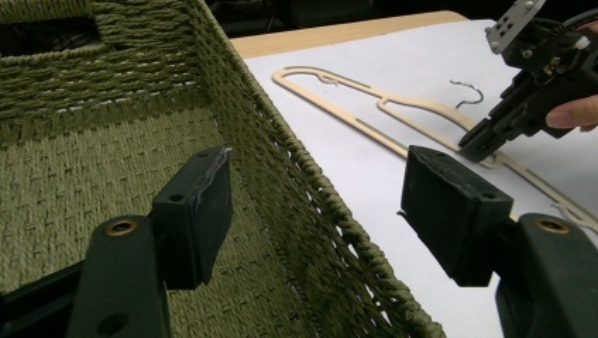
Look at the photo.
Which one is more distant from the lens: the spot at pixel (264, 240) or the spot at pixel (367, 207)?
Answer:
The spot at pixel (367, 207) lies farther out.
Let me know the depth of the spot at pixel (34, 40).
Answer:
Approximately 137.0cm.
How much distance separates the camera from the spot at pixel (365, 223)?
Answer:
It's about 27.6cm away.
